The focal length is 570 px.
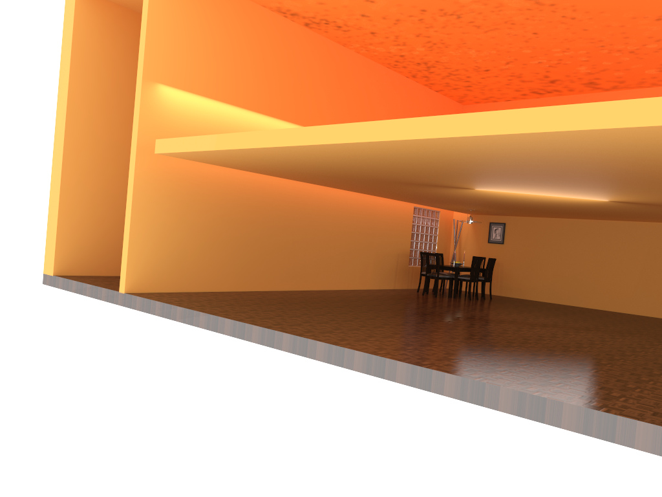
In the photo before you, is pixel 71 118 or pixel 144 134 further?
pixel 71 118

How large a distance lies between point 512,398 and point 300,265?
19.4ft

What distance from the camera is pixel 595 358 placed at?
5.37m

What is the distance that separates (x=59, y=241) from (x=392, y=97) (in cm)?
641

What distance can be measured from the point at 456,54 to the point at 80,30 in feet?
19.6

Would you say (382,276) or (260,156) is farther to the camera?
(382,276)

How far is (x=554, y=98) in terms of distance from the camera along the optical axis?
11.7 m

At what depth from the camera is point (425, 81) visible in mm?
11439

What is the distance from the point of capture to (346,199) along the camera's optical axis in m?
10.2

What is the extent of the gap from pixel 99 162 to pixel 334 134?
5273mm

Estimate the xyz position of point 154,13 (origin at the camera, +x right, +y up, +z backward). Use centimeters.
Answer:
(-218, 291, -711)

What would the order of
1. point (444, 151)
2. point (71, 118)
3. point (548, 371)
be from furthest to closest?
1. point (71, 118)
2. point (444, 151)
3. point (548, 371)

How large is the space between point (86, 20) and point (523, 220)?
8.89 m

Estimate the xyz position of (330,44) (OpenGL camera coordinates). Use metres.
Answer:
(-0.02, 3.39, -9.55)

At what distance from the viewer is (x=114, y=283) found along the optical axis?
812cm

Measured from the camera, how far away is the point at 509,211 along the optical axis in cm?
1103

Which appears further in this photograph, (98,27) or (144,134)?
(98,27)

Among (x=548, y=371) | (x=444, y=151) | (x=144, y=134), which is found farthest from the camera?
(x=144, y=134)

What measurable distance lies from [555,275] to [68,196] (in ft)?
29.7

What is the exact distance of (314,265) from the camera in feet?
31.8

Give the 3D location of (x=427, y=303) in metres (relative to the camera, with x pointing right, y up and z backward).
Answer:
(1.55, -0.88, -9.24)

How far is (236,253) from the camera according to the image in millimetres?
8395

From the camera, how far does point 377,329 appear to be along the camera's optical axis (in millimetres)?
5937
